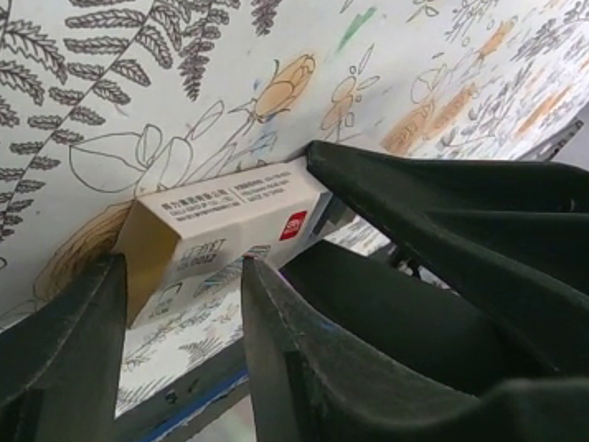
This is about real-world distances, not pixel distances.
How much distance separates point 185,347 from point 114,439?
0.068 metres

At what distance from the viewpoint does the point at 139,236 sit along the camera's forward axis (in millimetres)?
137

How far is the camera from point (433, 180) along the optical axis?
189mm

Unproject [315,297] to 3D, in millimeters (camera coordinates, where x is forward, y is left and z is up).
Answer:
(188, -5, -22)

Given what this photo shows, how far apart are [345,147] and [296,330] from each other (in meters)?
0.097

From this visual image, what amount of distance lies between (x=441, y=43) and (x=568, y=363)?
4.22 inches

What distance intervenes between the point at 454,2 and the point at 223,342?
16.3 centimetres

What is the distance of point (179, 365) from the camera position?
255 millimetres

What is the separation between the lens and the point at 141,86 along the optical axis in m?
0.107

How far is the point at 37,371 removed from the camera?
0.254ft

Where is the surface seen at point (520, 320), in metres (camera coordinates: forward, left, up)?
(0.156, -0.050, -0.022)

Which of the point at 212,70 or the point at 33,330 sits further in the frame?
the point at 212,70

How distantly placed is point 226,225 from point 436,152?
0.205m

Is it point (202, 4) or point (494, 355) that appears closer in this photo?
point (202, 4)

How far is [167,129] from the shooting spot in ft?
0.407

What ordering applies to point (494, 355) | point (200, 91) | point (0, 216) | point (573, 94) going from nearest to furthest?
point (0, 216) → point (200, 91) → point (494, 355) → point (573, 94)

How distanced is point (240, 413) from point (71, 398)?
1.383 ft

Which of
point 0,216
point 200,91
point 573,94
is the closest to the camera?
point 0,216

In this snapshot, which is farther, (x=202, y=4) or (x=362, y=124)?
(x=362, y=124)

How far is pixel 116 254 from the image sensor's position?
0.140 m

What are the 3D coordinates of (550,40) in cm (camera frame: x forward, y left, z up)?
(33.4, -12.3, 8.8)

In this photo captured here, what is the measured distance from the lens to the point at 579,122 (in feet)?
2.456

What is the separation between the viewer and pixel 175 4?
0.326ft
